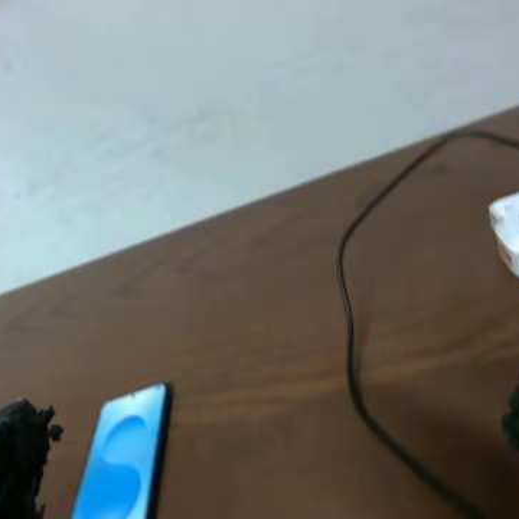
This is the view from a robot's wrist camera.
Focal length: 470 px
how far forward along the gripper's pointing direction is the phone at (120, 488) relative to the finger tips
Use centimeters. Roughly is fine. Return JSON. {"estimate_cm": 18}
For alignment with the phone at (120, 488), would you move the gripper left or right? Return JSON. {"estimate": "left"}
